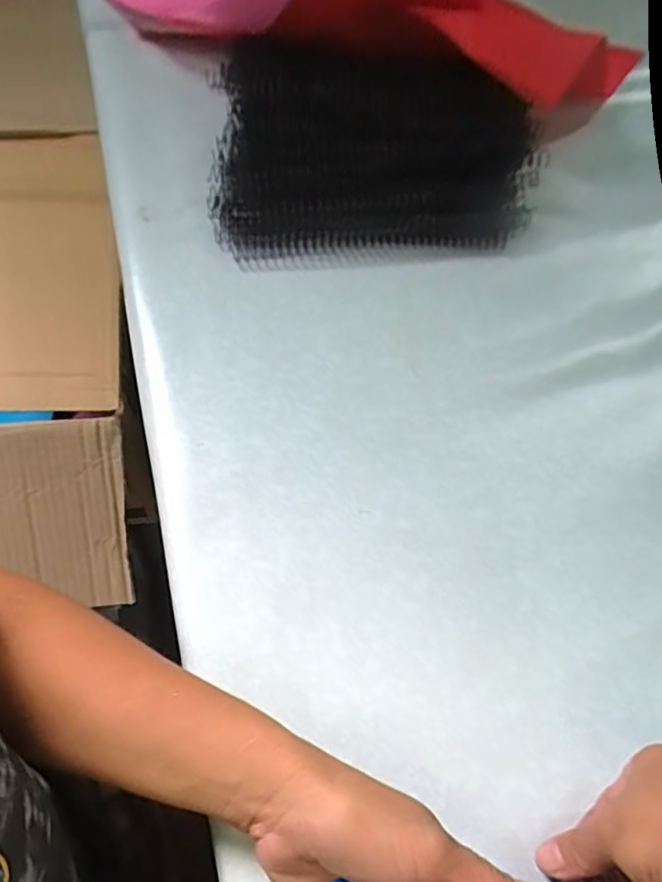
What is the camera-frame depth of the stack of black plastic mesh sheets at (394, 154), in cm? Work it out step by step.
Opposite edges: (214, 154), (542, 154)
Actual size parallel to the image plane ≈ 23.9 cm
Size in pixels = 542 - 214 = 328 px
Focal length ≈ 600 px
Depth = focal length * actual size / size in pixels = 600 * 23.9 / 328 = 43.7 cm
